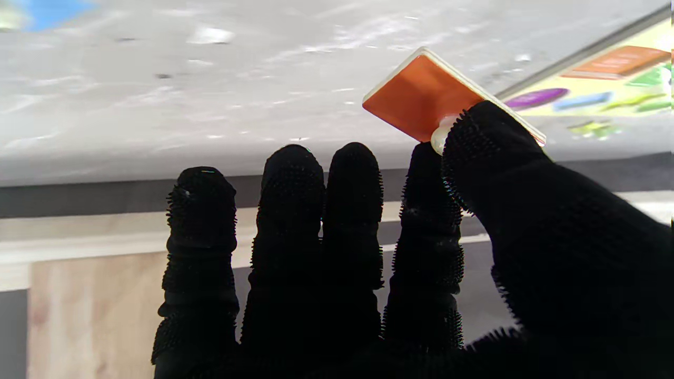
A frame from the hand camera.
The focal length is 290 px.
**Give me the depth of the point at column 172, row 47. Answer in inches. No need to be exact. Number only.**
5

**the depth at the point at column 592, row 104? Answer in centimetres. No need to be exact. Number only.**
26

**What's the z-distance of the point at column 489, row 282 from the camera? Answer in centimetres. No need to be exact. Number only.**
65

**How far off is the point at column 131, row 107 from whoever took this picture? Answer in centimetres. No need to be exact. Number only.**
18

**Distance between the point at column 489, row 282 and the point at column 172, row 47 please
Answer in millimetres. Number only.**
729

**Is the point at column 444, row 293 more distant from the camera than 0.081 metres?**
Yes.

